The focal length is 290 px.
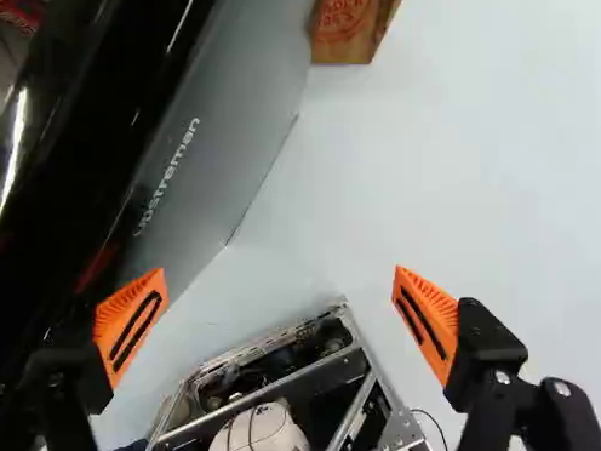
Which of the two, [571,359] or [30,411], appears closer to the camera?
[30,411]

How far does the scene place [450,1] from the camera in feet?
2.776

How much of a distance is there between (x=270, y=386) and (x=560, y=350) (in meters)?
1.011

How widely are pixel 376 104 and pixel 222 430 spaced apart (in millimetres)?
905

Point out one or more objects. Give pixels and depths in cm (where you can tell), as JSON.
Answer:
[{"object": "fridge door", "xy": [188, 140]}, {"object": "brown bag", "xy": [364, 0], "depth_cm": 66.6}]

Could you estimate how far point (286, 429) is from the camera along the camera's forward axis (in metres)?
0.523

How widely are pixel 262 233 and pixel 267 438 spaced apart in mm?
515

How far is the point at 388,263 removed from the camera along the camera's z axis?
3.087 ft

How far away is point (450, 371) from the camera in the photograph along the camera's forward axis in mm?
127

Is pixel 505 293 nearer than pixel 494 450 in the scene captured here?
No

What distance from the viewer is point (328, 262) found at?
36.21 inches

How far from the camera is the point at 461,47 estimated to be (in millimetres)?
867

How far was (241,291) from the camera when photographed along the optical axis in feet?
2.982

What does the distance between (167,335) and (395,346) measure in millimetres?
738

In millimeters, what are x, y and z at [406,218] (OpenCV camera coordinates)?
(329, -22, 930)

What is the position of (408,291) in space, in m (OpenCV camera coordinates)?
(0.059, 0.036, 0.165)

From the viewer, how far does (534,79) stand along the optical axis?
893 millimetres

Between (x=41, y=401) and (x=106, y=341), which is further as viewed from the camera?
(x=106, y=341)
